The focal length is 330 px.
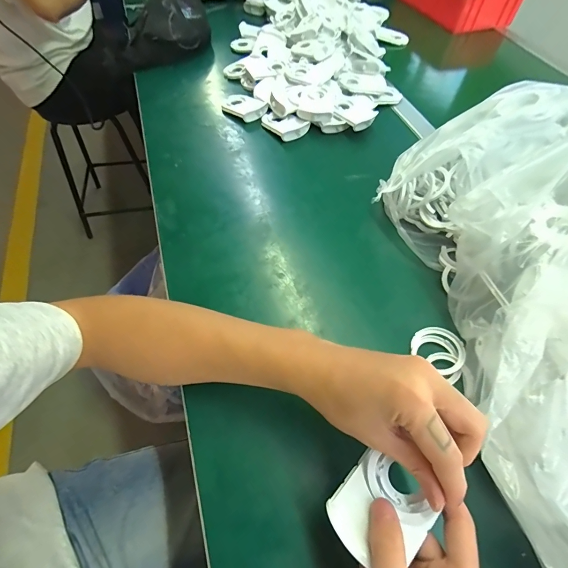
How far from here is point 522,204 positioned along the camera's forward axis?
334 millimetres

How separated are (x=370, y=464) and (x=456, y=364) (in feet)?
0.50

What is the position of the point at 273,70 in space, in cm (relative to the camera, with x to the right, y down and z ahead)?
(-1.9, -40.9, 62.9)

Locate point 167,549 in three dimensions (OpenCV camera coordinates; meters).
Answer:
(-0.133, 0.303, 0.375)

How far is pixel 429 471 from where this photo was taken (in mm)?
206

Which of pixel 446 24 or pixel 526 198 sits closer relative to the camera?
pixel 526 198

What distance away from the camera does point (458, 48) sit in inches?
34.91

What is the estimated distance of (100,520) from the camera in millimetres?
360

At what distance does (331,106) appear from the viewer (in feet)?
1.85

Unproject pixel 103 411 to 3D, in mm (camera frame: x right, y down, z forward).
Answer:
(-586, 415, 1069)

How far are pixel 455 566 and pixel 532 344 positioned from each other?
0.536 feet

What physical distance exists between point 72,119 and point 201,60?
0.71 meters

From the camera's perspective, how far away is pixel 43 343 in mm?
251

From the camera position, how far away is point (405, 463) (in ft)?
0.70

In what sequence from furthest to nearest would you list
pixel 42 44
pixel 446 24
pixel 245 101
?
pixel 42 44 > pixel 446 24 > pixel 245 101

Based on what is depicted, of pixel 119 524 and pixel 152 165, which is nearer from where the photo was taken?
pixel 119 524

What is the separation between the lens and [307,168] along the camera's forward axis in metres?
0.50

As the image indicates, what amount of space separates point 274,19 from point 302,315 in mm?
779

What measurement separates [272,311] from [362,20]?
801 mm

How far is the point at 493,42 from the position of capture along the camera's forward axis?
89.9 centimetres

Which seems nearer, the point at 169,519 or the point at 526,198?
the point at 526,198

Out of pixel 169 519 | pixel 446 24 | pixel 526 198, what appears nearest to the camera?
pixel 526 198

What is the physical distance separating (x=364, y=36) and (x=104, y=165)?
1.48m
